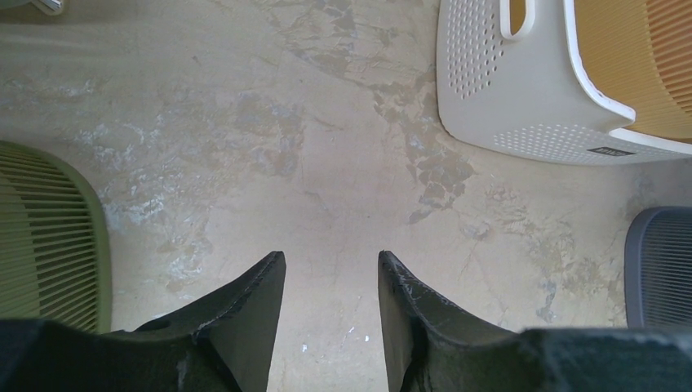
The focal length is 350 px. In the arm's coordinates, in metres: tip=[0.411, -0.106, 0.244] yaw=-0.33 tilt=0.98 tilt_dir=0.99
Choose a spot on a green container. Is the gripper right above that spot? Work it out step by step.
Green container: pixel (54, 233)
Going straight down, the gripper lands at: (266, 243)
Offset right in the image ≈ -0.154 m
Offset up in the image ≈ 0.009 m
Image right, in the arm's axes = (cos(yaw), sin(yaw)) = (cos(-0.33), sin(-0.33)) = (0.946, -0.324)
Image up, in the arm's axes = (-sin(yaw), cos(yaw)) = (0.324, 0.946)
Move = offset right * image right + offset up * image up = -0.154 * (0.946, -0.324) + 0.009 * (0.324, 0.946) = (-0.143, 0.058) m
Goal = tip + move = (0.411, -0.106) + (-0.143, 0.058) = (0.268, -0.048) m
Distance to move = sqrt((-0.143)^2 + 0.058^2) = 0.154 m
Lined up (within 0.02 m)? 0.154 >= 0.02, so no
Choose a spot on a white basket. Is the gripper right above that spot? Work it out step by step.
White basket: pixel (525, 108)
Going straight down, the gripper lands at: (266, 243)
Offset right in the image ≈ 0.219 m
Offset up in the image ≈ 0.127 m
Image right, in the arm's axes = (cos(yaw), sin(yaw)) = (cos(-0.33), sin(-0.33)) = (0.946, -0.324)
Image up, in the arm's axes = (-sin(yaw), cos(yaw)) = (0.324, 0.946)
Move = offset right * image right + offset up * image up = 0.219 * (0.946, -0.324) + 0.127 * (0.324, 0.946) = (0.248, 0.049) m
Goal = tip + move = (0.411, -0.106) + (0.248, 0.049) = (0.659, -0.057) m
Distance to move = sqrt(0.248^2 + 0.049^2) = 0.253 m
Lined up (within 0.02 m)? 0.253 >= 0.02, so no
